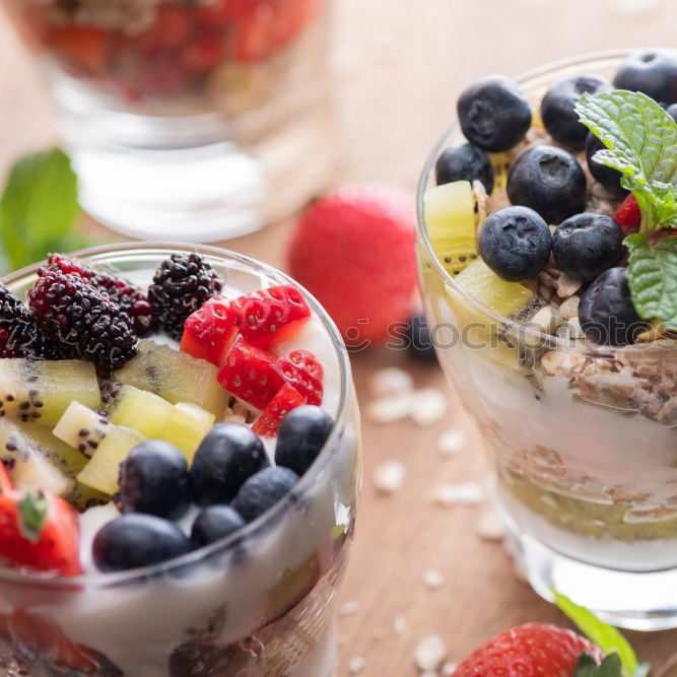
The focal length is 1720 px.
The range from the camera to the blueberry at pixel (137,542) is 26.6 cm.
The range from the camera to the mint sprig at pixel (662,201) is 29.8 cm.
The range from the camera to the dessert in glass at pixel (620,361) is 29.6 cm.
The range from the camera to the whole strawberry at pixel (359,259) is 41.1 cm.
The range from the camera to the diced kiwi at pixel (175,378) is 29.8 cm.
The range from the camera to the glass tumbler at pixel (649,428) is 30.2 cm.
